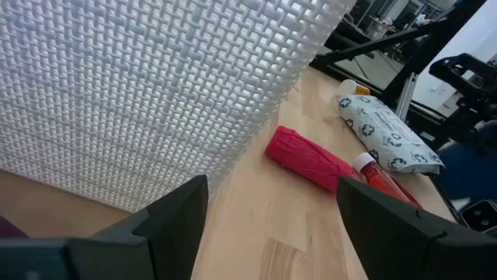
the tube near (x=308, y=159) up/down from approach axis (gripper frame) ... Down 0.068 metres.
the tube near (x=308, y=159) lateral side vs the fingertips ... Right.
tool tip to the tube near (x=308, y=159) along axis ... 0.184 metres.
